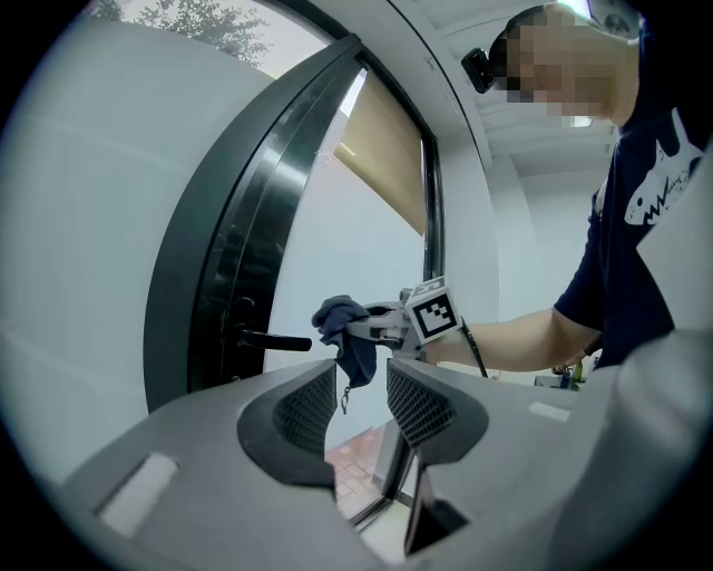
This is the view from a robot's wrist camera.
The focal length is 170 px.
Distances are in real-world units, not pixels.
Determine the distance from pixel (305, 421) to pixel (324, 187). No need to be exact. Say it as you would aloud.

Forty-three centimetres.

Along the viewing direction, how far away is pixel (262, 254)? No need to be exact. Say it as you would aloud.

Twenty-six centimetres.

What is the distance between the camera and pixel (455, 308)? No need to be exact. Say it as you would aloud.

Twenty-one centimetres.

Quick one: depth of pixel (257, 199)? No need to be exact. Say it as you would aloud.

Twenty-three centimetres.

